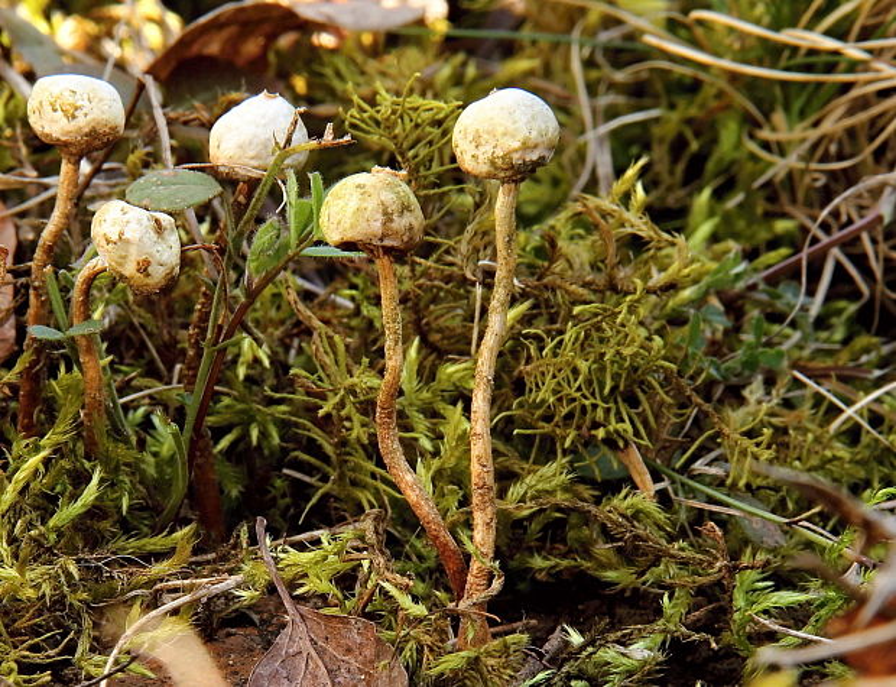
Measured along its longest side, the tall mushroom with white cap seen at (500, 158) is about 50 millimetres.
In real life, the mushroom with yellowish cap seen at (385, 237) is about 38 millimetres long.
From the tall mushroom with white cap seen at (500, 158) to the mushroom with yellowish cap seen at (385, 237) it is 13 millimetres.
